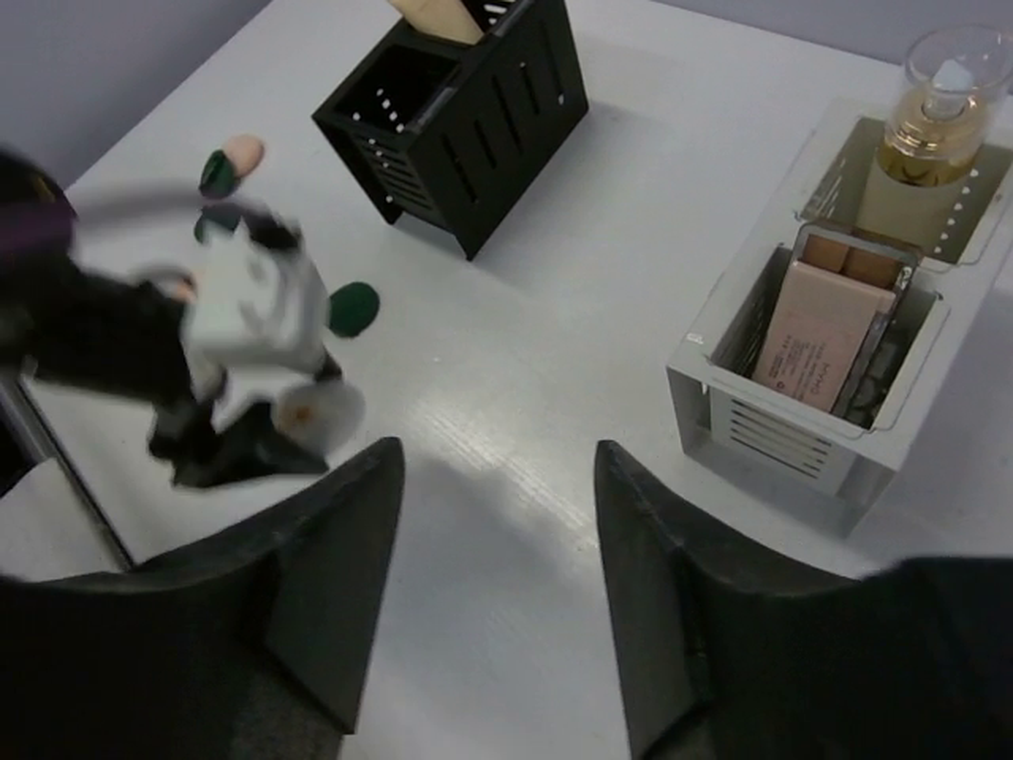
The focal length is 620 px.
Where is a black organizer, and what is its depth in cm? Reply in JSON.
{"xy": [445, 127], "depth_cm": 44.0}
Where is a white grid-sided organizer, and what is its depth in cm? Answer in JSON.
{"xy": [846, 459], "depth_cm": 27.5}
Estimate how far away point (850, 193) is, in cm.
35.9
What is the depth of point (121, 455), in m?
0.552
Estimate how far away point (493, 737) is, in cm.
36.6
